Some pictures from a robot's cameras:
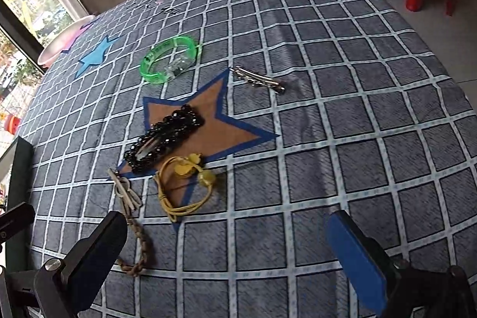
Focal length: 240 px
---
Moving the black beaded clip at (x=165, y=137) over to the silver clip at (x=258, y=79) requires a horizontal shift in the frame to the right.
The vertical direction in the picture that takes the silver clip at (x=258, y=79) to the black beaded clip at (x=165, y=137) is down.
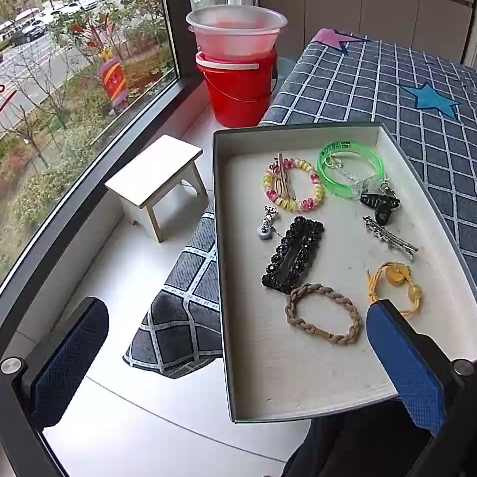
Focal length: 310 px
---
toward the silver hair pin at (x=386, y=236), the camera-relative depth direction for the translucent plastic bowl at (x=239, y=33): closer
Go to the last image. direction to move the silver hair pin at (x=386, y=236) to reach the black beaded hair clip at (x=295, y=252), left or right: left
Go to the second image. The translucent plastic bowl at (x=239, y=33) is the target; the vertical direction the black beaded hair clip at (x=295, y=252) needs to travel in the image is up.
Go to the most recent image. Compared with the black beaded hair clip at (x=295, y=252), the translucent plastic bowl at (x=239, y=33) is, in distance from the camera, farther.
